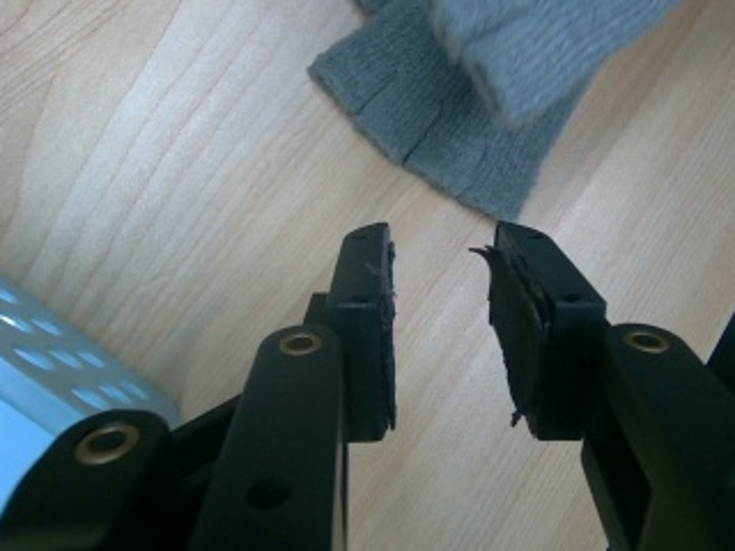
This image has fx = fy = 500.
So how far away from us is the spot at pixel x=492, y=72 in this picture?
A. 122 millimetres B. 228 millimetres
A
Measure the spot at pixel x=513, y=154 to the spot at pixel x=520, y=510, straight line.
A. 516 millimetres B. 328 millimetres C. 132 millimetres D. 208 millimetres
C
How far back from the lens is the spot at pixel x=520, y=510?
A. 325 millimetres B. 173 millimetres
B
